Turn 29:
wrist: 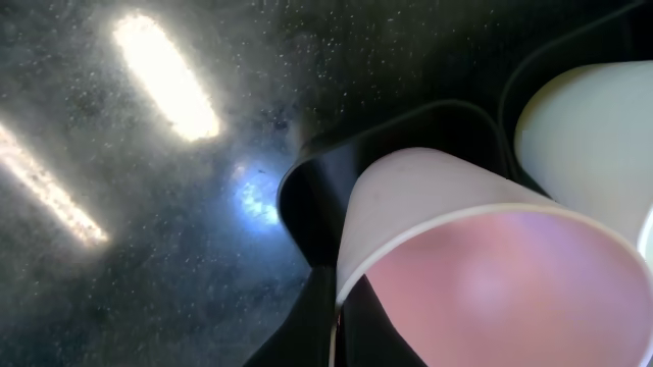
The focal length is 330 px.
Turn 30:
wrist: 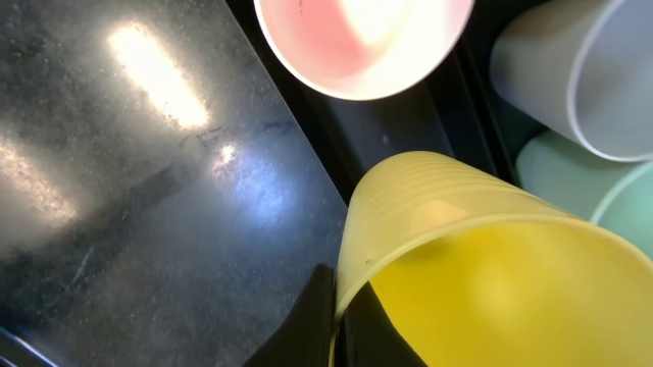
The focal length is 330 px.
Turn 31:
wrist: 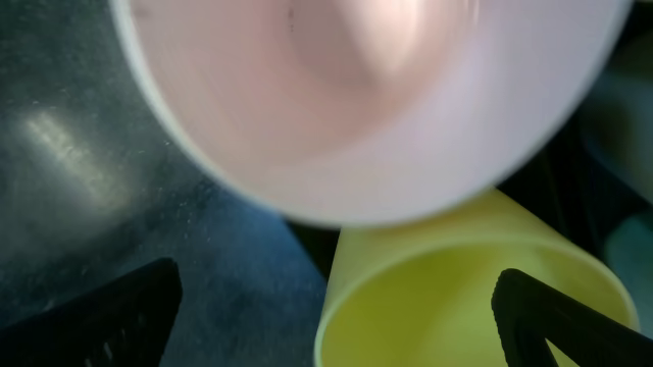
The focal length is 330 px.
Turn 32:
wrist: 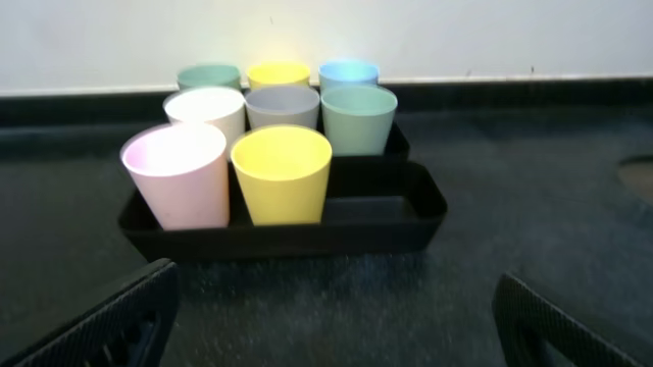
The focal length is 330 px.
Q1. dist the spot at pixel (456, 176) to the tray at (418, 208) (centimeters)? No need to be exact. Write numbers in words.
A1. ten centimetres

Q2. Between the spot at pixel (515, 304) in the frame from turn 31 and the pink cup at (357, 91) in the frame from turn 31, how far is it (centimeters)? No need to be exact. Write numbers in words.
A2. ten centimetres

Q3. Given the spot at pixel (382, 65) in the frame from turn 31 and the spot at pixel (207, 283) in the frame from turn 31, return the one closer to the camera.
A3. the spot at pixel (382, 65) in the frame from turn 31

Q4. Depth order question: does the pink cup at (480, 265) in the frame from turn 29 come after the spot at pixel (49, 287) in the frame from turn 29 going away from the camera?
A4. no

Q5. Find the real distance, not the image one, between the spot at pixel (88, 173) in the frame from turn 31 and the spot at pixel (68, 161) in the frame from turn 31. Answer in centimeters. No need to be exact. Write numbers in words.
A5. one centimetre

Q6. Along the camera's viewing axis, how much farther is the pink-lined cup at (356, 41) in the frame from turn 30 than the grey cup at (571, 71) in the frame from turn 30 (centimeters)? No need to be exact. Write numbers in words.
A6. six centimetres

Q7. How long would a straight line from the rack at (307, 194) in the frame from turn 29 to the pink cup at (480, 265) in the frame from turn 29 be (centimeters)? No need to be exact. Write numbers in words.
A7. nine centimetres

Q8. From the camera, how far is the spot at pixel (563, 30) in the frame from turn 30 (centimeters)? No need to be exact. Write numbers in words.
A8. fourteen centimetres

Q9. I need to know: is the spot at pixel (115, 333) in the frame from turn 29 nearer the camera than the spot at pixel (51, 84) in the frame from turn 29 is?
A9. no

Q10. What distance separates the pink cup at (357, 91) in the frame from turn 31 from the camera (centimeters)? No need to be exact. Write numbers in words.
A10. fifteen centimetres

